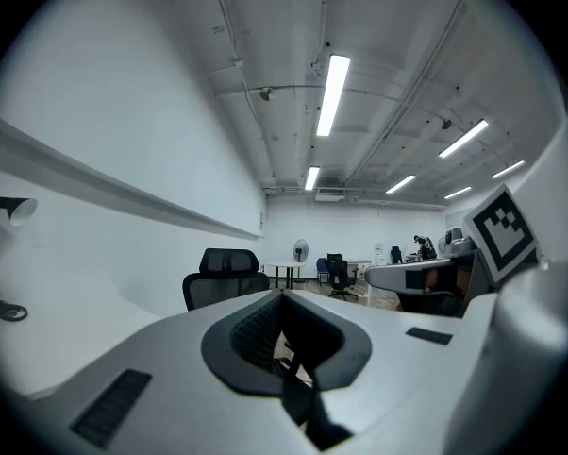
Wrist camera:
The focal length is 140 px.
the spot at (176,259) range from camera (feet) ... 3.8
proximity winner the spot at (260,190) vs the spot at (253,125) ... spot at (253,125)
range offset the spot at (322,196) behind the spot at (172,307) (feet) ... 11.3
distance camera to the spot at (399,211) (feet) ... 15.4
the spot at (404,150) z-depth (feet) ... 9.1
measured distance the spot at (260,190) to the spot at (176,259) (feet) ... 10.7
